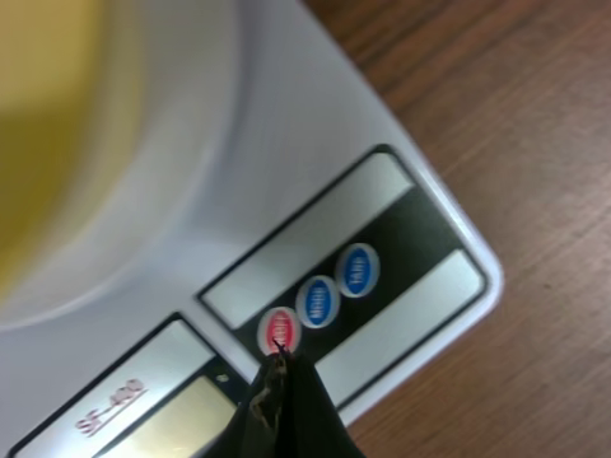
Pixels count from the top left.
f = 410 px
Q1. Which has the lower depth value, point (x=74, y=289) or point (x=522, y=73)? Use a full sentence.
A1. Of point (x=74, y=289) and point (x=522, y=73), nearest the camera position is point (x=74, y=289).

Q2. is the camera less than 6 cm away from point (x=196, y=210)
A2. No

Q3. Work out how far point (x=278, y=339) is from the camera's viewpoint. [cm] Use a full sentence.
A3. By my estimate, point (x=278, y=339) is 11.9 cm from the camera.

